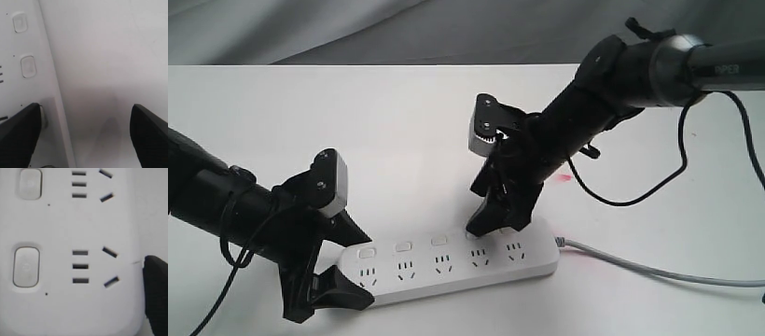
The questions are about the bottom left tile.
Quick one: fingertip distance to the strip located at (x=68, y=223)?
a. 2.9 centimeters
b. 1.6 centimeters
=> a
